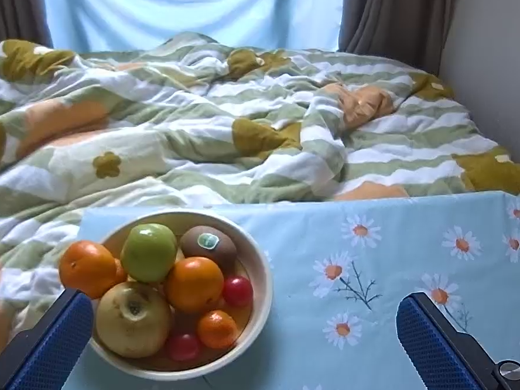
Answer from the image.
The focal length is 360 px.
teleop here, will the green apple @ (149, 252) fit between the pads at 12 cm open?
Yep.
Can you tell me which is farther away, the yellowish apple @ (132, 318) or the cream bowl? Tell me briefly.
The cream bowl is the farther one.
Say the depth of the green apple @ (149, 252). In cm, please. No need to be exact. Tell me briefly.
That's 31 cm.
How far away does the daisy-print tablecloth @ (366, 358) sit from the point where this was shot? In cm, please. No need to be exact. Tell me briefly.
Maybe 31 cm.
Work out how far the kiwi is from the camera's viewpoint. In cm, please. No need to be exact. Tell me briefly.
Close to 37 cm.
